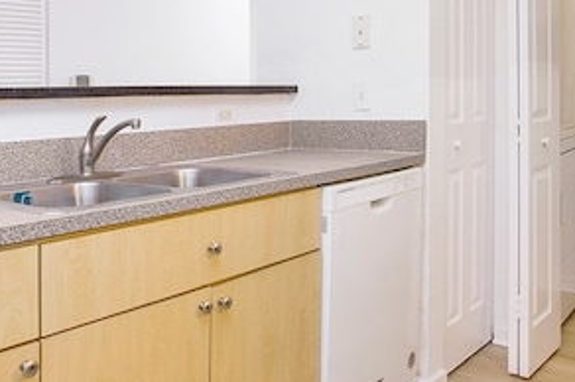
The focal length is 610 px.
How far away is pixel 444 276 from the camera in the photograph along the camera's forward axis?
97.6 inches

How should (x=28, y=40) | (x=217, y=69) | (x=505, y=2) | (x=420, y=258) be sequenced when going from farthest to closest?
(x=217, y=69)
(x=28, y=40)
(x=505, y=2)
(x=420, y=258)

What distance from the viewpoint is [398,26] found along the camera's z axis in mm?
2261

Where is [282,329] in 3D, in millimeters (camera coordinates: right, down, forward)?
(-23, 356, 1694)

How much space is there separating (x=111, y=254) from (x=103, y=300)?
0.09m

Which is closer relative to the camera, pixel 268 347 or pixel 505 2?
pixel 268 347

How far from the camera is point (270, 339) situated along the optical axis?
65.2 inches

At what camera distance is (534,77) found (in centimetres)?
249

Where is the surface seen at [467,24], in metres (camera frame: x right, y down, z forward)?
(0.72, -0.68, 2.52)

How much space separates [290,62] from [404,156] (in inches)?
27.5

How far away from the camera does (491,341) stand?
2.97 m

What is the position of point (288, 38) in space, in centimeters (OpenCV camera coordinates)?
(0, -66, 259)

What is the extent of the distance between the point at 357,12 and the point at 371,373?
4.23ft

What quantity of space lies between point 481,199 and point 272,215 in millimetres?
1420

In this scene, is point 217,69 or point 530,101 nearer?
point 530,101

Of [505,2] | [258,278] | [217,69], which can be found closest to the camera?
[258,278]

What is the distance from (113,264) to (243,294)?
0.41m

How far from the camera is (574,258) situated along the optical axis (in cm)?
330

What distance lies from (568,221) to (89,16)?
296 cm

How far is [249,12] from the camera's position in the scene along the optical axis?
5.16 metres

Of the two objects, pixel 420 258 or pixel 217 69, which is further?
pixel 217 69

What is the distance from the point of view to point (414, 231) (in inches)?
88.4

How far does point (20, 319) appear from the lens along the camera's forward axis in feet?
3.56
